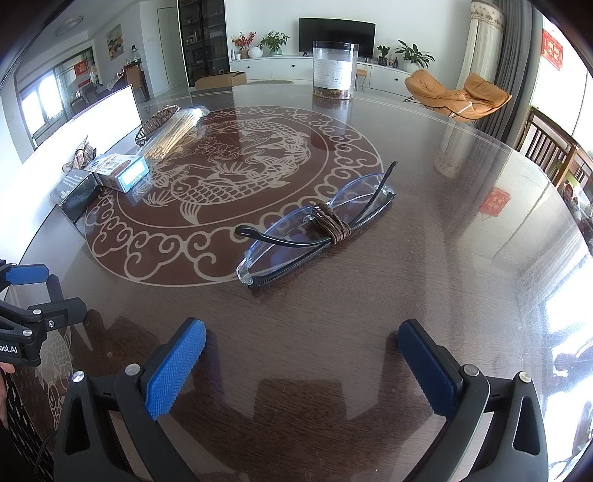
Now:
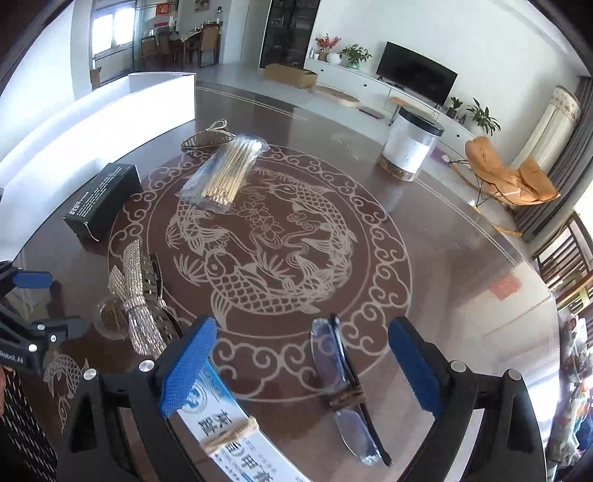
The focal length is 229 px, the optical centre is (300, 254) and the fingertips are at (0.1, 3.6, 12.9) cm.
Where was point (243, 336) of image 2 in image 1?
[216, 223]
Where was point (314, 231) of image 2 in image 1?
[266, 140]
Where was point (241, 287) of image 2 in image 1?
[207, 190]
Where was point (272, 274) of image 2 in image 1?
[235, 173]
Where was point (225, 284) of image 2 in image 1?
[192, 194]
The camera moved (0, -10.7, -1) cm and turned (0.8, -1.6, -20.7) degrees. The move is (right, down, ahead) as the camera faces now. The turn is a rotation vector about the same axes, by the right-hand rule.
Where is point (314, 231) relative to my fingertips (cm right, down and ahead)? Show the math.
Match in image 1: (266, 140)
Lens distortion: too large to triangulate
Depth by eye ≈ 25.1 cm
Right of the camera = (x − centre x) × depth ÷ focal length = (314 − 300) × 25.1 ÷ 229 = 1.5 cm
Down from the camera = (y − centre y) × depth ÷ focal length = (231 − 254) × 25.1 ÷ 229 = -2.5 cm
From the fingertips = (right, down, depth) − fingertips = (1.5, -2.5, 25.1) − (0.1, 3.6, 12.9) = (1.4, -6.1, 12.2) cm
Would closing now pinch that exact spot? no
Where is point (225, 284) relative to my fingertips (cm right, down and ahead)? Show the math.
Match in image 1: (192, 194)
Lens distortion: too large to triangulate
Depth by eye ≈ 19.5 cm
Right of the camera ≈ -6.7 cm
Down from the camera ≈ 2.7 cm
From the fingertips = (right, down, depth) − fingertips = (-6.7, 2.7, 19.5) − (0.1, 3.6, 12.9) = (-6.8, -0.9, 6.6) cm
Would closing now pinch that exact spot? no
